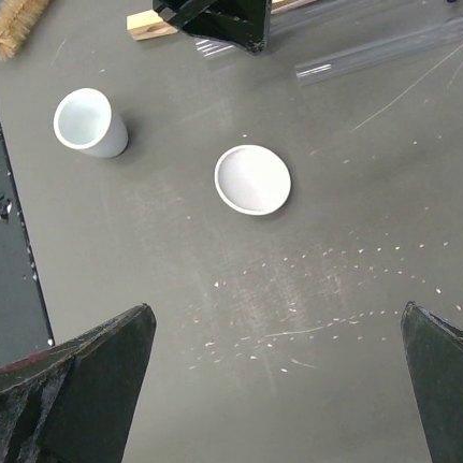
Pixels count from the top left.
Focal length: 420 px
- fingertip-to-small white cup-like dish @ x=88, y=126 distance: 245 mm
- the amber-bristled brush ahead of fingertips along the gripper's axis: 290 mm
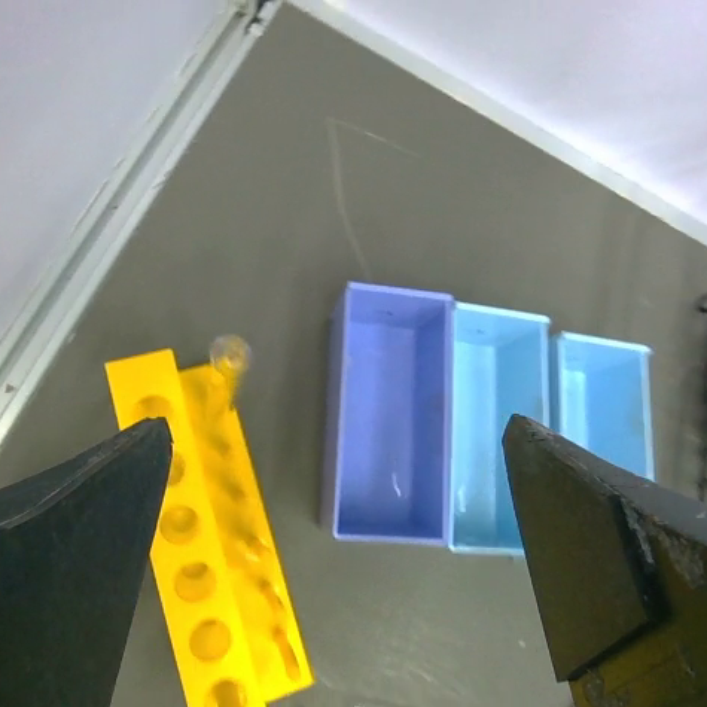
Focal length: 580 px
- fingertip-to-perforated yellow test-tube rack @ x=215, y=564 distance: 209 mm
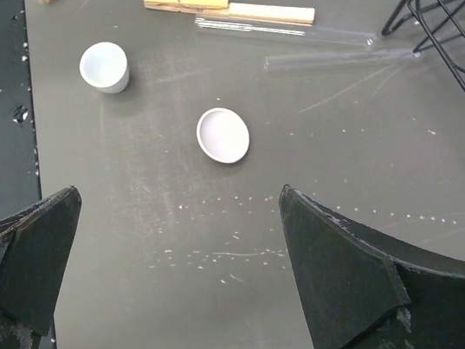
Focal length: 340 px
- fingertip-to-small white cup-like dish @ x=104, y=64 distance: 222 mm
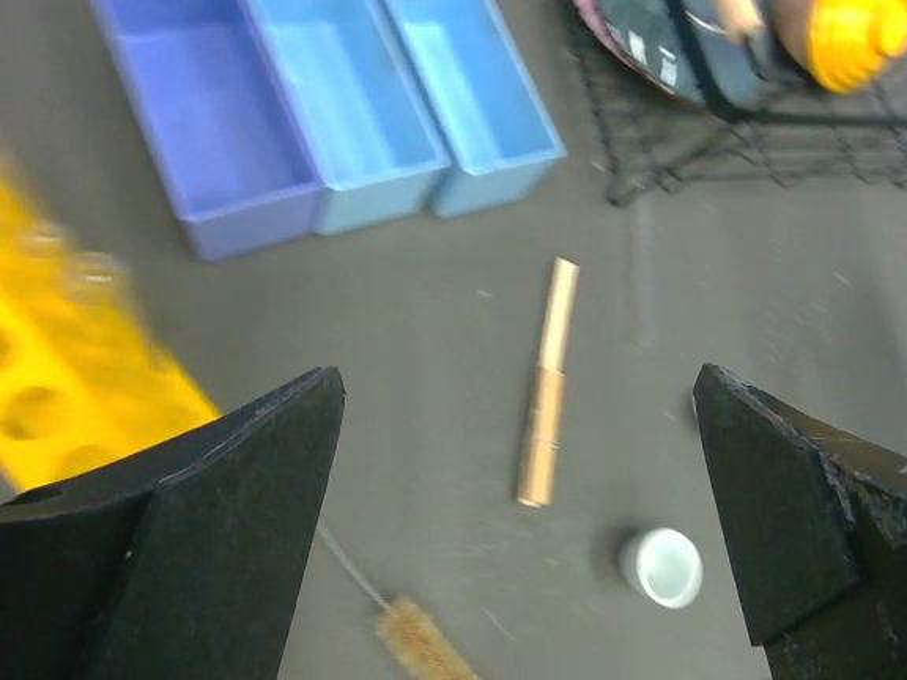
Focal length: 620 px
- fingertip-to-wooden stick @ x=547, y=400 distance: 270 mm
